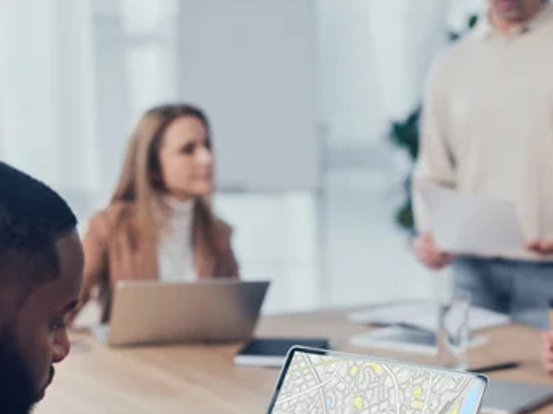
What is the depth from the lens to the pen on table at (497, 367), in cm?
218.0
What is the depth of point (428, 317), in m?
2.646
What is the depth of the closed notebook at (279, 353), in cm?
221.7
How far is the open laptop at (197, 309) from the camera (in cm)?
232.4
